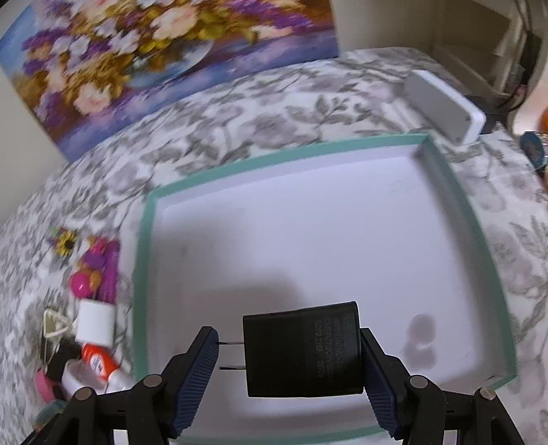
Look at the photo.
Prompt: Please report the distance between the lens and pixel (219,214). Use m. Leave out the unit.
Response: 0.239

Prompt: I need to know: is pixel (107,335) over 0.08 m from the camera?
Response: Yep.

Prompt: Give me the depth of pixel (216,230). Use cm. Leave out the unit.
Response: 23.1

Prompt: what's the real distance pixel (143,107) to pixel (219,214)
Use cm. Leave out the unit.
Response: 31.6

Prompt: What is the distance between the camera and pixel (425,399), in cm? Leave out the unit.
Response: 5.3

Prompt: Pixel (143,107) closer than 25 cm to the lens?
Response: Nope.

